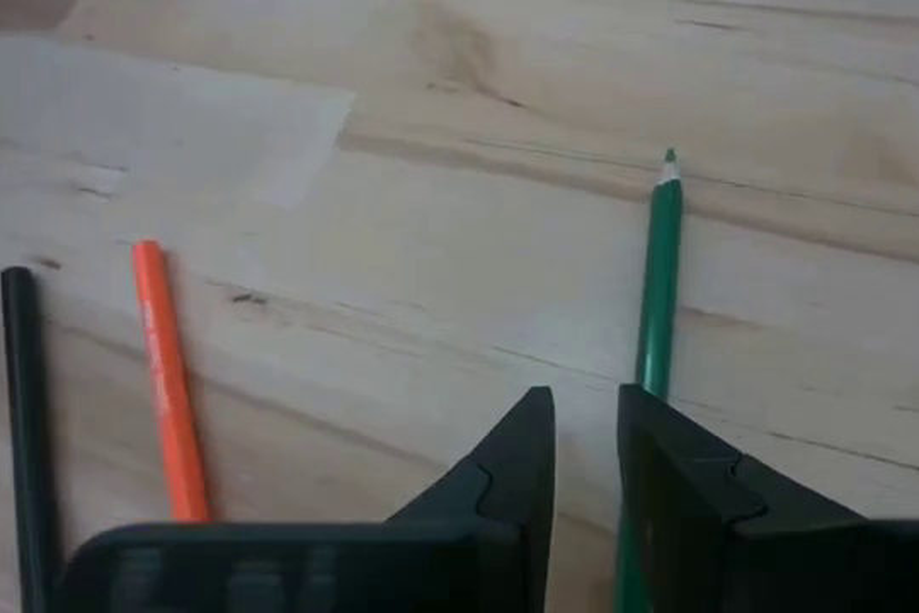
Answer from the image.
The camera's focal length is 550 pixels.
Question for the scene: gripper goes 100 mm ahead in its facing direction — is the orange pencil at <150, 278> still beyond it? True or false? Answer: false
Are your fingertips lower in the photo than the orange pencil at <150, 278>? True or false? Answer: true
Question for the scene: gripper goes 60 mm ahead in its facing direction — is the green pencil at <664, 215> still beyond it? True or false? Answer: false
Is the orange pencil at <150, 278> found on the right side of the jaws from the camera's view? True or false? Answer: false
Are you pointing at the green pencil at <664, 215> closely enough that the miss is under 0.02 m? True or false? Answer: false
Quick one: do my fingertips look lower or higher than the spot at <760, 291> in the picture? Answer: lower
